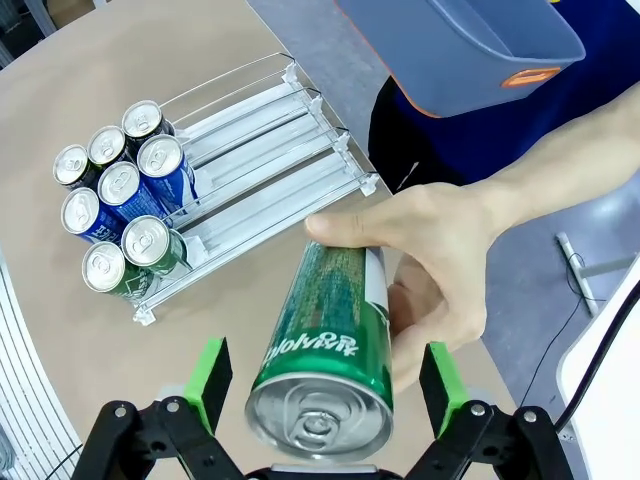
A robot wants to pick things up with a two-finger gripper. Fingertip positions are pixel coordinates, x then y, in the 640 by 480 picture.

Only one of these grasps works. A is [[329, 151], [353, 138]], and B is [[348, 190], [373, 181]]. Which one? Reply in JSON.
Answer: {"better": "A", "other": "off_balance"}

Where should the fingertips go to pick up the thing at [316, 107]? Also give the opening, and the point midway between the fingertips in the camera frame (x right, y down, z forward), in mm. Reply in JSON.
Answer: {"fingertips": [[330, 150], [352, 139]], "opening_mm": 40, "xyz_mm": [32, -156, 522]}

